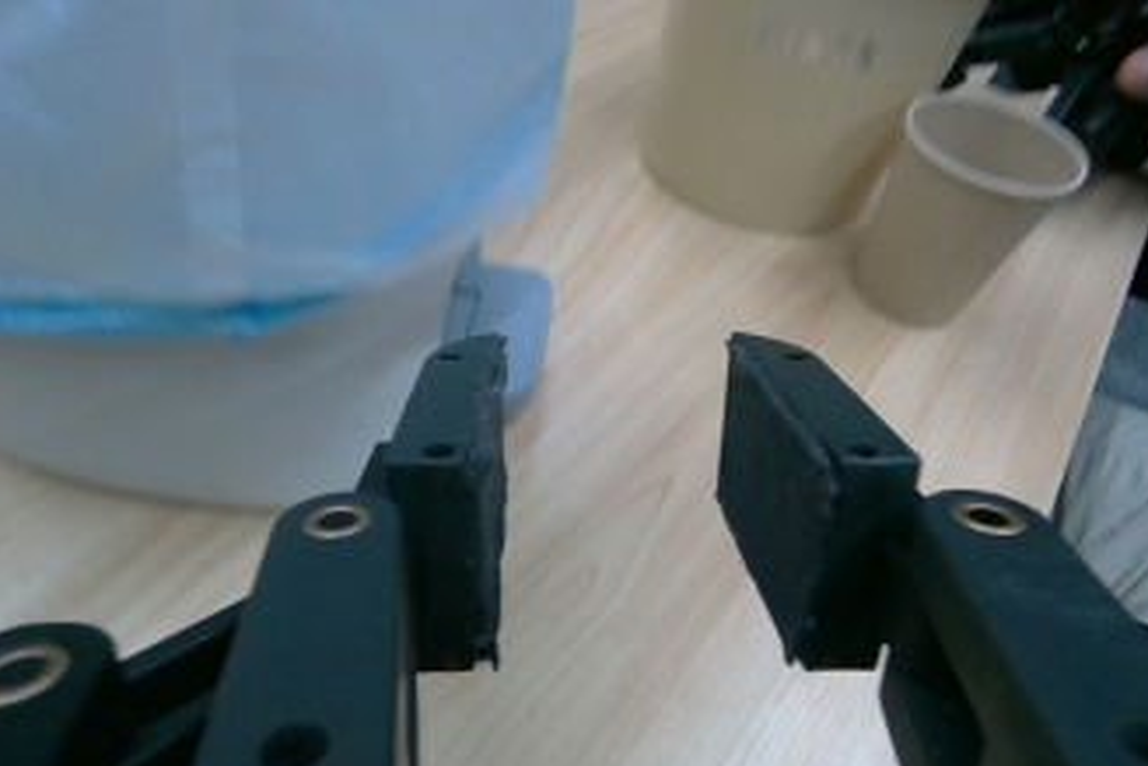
How far should the jaws open to grab the beige container at (974, 229) (cm)? No need to be exact. Write numbers in words. Six centimetres.
Report the depth value at the beige container at (974, 229). Measure in cm. No need to be exact. Write numbers in words. Thirty-one centimetres.
